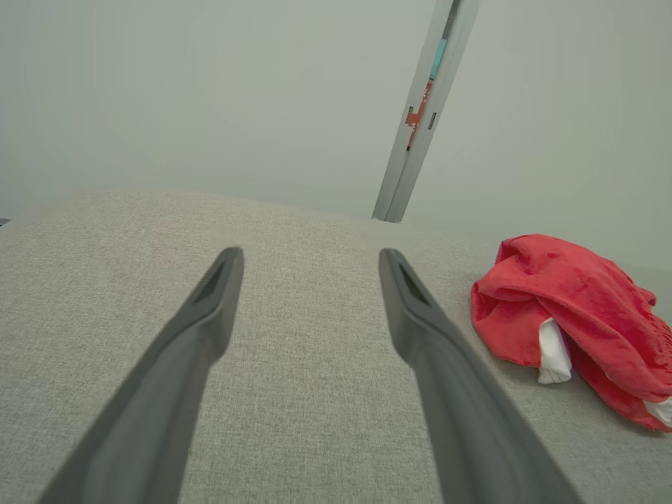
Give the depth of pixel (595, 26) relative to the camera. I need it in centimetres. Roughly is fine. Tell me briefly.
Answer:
Pixel (595, 26) sits about 67 centimeters away.
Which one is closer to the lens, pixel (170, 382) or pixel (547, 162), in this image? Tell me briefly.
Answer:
It looks like pixel (170, 382) is nearer.
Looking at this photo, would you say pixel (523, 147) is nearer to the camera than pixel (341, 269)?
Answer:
No
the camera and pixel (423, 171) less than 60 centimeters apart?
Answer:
No
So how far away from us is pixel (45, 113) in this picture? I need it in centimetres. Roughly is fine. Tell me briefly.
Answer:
Estimated at 65 centimeters.
